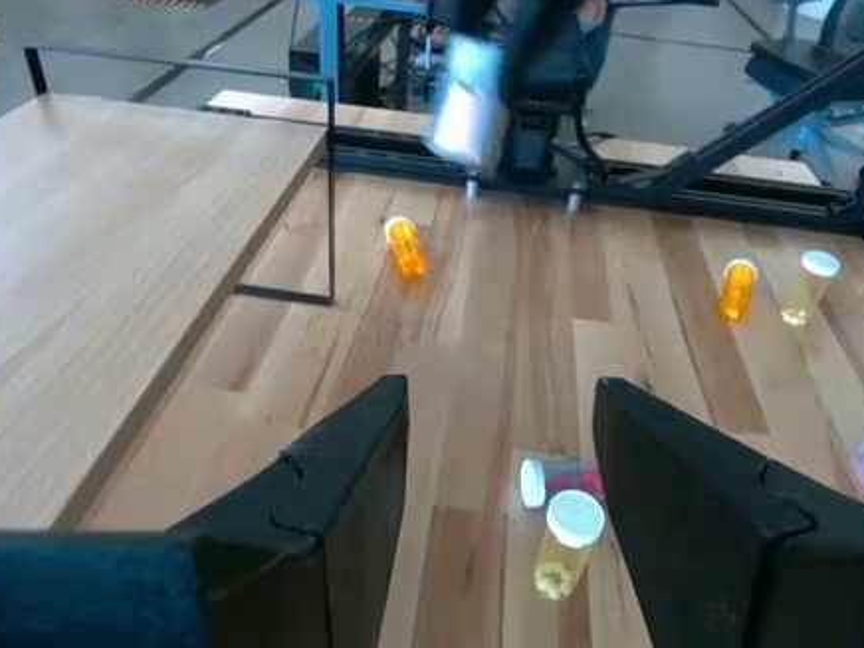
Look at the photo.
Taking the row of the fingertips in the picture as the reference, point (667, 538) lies below it.
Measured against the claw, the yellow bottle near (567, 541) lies right.
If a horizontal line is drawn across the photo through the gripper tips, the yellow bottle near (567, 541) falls below it.
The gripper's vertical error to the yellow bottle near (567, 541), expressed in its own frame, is 15.2 cm down.
